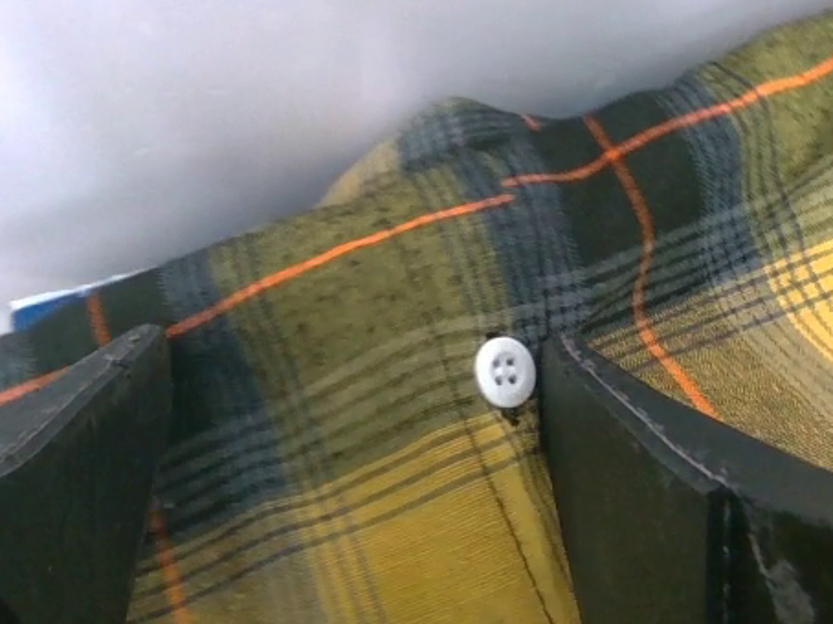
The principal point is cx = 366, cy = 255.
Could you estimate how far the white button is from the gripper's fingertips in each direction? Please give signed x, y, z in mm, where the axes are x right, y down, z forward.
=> (28, 1, -3)
